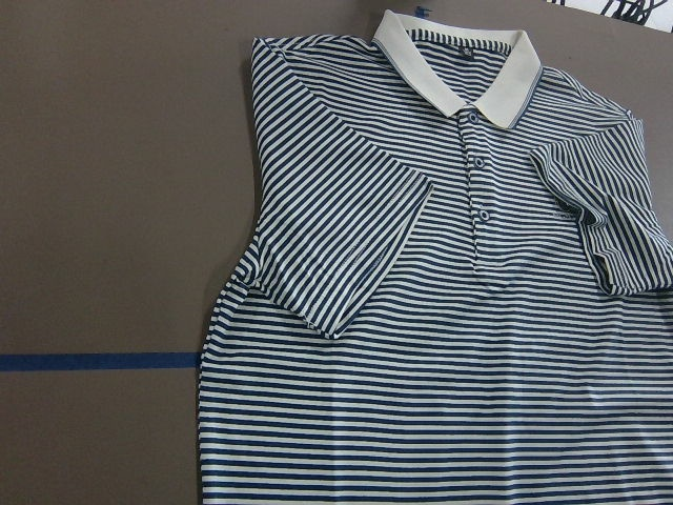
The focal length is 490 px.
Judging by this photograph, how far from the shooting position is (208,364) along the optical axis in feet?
1.050

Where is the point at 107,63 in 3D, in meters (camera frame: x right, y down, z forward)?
(-0.174, -0.146, 0.371)

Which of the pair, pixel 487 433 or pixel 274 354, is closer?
pixel 274 354

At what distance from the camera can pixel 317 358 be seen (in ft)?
1.122

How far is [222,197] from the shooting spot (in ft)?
1.196

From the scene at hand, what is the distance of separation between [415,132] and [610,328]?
0.242 meters

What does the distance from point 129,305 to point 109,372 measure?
0.044 m

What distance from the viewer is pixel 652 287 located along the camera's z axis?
0.441 metres

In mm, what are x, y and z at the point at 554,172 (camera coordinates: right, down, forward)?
(210, -81, 473)

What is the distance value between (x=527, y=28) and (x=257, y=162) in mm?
358

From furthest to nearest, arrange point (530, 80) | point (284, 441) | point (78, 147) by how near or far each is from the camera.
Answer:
point (530, 80) > point (78, 147) > point (284, 441)

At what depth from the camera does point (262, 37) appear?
424 mm

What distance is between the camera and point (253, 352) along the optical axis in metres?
0.332

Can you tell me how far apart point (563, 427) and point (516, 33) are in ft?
1.294

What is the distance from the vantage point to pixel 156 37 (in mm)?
392

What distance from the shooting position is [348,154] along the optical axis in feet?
1.334

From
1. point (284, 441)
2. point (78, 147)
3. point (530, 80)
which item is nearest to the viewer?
point (284, 441)

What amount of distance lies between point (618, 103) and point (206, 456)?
0.543 metres

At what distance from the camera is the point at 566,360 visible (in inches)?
15.85

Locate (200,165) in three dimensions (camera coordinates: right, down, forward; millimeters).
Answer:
(-103, -67, 367)

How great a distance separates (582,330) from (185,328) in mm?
323

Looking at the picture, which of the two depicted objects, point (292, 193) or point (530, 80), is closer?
point (292, 193)

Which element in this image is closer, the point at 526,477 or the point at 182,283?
the point at 182,283
